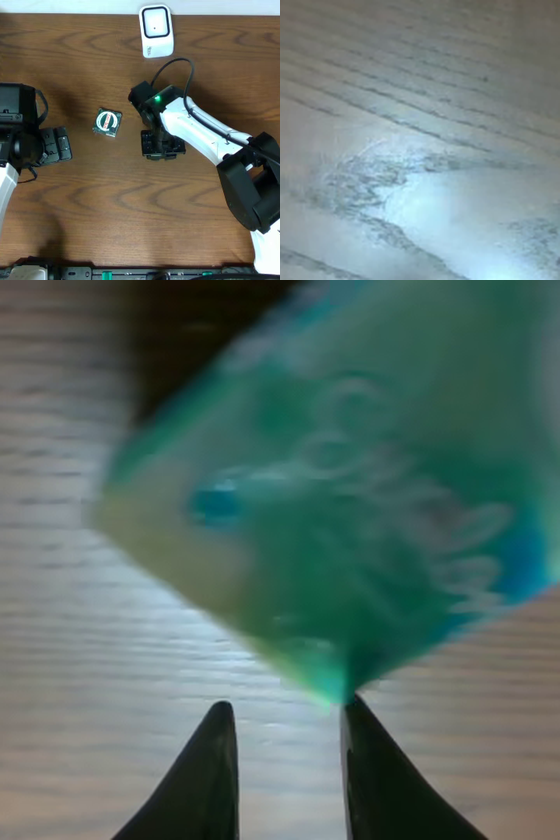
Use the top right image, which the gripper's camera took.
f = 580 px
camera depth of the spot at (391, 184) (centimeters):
26.6
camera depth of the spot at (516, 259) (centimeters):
27.2
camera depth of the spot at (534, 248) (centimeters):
27.0
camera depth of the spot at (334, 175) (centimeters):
26.7
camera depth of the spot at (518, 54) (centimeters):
24.9
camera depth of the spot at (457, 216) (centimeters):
26.8
